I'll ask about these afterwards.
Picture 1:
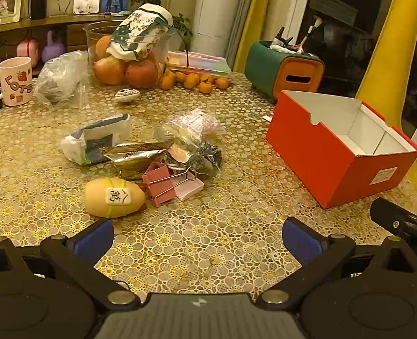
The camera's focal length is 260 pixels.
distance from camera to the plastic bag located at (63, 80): 460 millimetres.
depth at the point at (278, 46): 631 millimetres.
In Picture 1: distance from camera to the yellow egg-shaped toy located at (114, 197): 283 millimetres.
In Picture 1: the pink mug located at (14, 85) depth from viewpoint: 434 millimetres.
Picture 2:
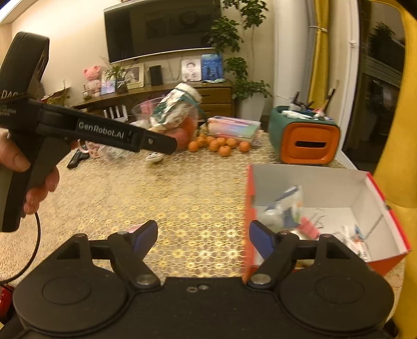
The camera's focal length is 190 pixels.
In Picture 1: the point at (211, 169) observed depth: 387 millimetres.
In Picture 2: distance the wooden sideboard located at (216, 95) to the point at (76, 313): 1744 millimetres.
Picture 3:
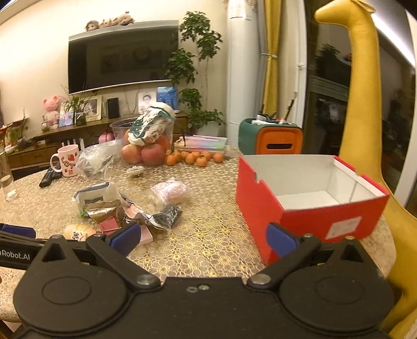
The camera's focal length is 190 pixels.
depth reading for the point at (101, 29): 1349 millimetres.
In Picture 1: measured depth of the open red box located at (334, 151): 367 millimetres.
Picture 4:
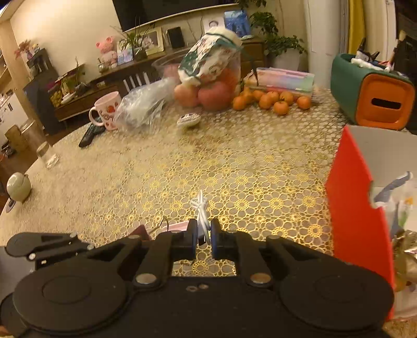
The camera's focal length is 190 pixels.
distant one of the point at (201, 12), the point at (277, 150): The point at (201, 12).
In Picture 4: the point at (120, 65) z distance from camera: 1660 millimetres.
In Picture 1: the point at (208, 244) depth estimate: 312 millimetres.
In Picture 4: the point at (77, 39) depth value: 1436 millimetres.
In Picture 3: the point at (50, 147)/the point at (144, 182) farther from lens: The point at (50, 147).
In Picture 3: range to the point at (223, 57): 1694 millimetres.
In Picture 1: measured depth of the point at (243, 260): 304 millimetres.
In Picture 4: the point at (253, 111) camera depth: 438 millimetres.
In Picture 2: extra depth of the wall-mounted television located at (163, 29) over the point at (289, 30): 336 millimetres.
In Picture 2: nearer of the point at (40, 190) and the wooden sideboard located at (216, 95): The point at (40, 190).
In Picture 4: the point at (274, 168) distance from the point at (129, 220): 250 millimetres.
